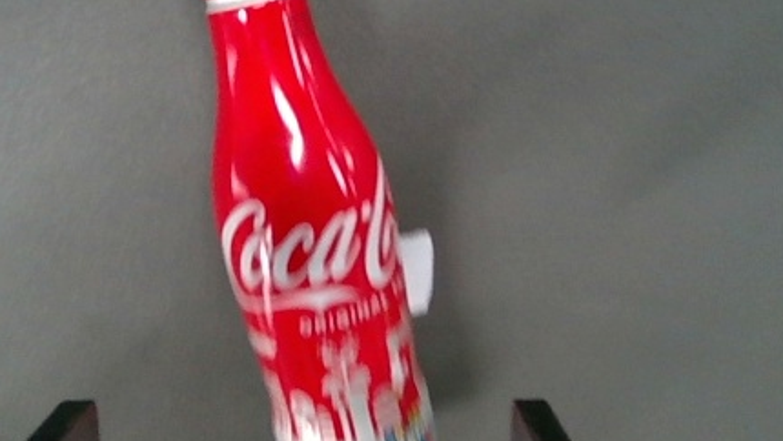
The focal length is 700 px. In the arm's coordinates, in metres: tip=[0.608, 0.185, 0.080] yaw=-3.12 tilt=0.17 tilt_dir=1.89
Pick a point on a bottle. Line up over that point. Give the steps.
Bottle: pixel (306, 243)
Going straight down, the gripper lands at: (298, 340)
Offset right in the picture ≈ 0.003 m
Offset up in the picture ≈ 0.028 m
Picture right, in the arm's axes = (cos(yaw), sin(yaw)) = (cos(-3.12), sin(-3.12)) = (-1.000, -0.022)
Picture up, in the arm's axes = (-sin(yaw), cos(yaw)) = (0.022, -1.000)
Move = offset right × picture right + offset up × picture up = 0.003 × (-1.000, -0.022) + 0.028 × (0.022, -1.000) = (-0.002, -0.028) m
New position = tip + move = (0.608, 0.185) + (-0.002, -0.028) = (0.606, 0.157) m
Length of the move = √((-0.002)² + (-0.028)²) = 0.028 m
Lined up before the move (within 0.02 m)? 0.028 ≥ 0.02, so no
